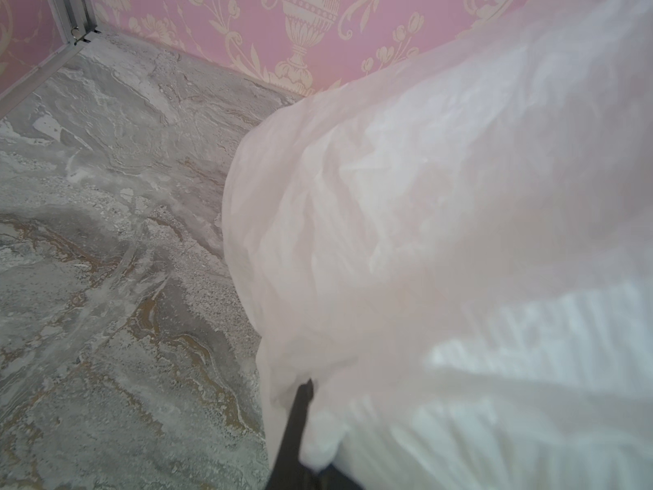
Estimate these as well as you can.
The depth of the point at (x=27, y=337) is 0.185 m.
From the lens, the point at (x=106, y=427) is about 0.178 m away.
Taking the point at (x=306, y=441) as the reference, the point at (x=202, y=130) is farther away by 0.274 m.
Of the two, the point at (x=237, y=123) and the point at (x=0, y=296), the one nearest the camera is the point at (x=0, y=296).
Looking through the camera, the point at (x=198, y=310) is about 0.234 m away.
